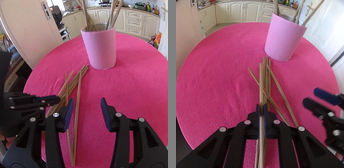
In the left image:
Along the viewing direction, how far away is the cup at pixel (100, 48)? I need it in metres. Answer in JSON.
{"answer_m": 0.158}
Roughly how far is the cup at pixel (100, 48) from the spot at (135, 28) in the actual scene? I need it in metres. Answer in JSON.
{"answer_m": 1.992}
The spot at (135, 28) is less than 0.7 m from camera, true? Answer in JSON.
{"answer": false}
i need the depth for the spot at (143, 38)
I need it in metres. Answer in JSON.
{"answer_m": 1.283}
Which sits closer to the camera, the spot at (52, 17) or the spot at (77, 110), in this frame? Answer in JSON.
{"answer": "spot at (77, 110)"}
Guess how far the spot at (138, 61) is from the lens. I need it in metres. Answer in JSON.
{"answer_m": 0.199}
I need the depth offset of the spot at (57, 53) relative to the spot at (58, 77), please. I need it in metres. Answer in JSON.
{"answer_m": 0.100}
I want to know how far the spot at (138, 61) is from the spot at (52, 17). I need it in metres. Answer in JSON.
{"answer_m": 0.532}
